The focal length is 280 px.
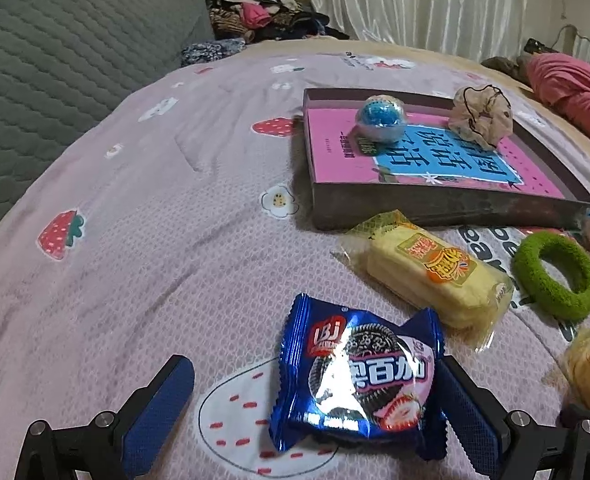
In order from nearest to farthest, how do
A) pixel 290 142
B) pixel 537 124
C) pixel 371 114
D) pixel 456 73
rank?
pixel 371 114
pixel 290 142
pixel 537 124
pixel 456 73

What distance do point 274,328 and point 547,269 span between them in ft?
0.657

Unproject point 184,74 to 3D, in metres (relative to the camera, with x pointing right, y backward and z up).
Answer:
(-0.293, -0.614, 0.441)

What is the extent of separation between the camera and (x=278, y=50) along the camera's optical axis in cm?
94.2

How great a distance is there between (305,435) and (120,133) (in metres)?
0.452

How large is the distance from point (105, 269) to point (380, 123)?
10.08 inches

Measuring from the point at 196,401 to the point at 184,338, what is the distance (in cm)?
3.4

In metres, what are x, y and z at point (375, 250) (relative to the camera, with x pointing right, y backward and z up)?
(0.044, -0.151, -0.005)

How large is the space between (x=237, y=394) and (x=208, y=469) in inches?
1.48

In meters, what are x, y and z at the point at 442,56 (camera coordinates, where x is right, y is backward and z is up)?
(0.671, -1.015, 0.909)

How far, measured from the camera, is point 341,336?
0.350 feet

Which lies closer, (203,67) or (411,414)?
(411,414)

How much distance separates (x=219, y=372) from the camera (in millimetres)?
117

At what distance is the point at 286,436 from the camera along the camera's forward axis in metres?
0.086

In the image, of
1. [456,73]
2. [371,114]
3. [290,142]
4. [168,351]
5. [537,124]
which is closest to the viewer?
[168,351]

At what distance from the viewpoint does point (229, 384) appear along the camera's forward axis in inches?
4.42

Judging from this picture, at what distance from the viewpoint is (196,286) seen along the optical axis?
0.503ft

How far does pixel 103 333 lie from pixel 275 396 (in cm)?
10.6

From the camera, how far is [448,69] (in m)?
0.637

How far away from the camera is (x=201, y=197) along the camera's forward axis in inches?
8.48

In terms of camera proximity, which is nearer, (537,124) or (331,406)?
(331,406)

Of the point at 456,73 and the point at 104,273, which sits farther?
the point at 456,73

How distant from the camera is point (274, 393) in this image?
10.9 cm
